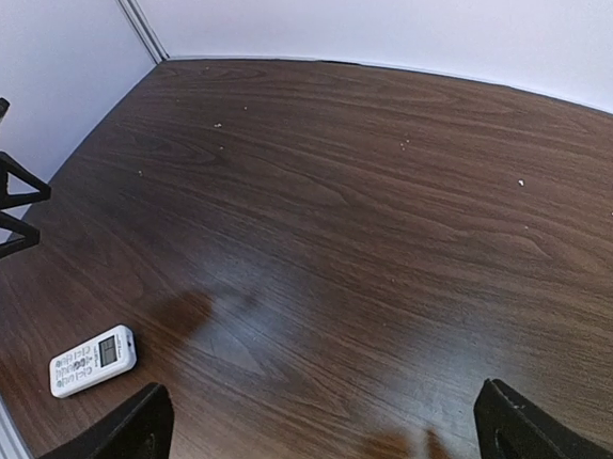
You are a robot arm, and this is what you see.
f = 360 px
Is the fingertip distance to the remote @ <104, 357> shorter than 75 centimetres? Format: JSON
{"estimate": true}
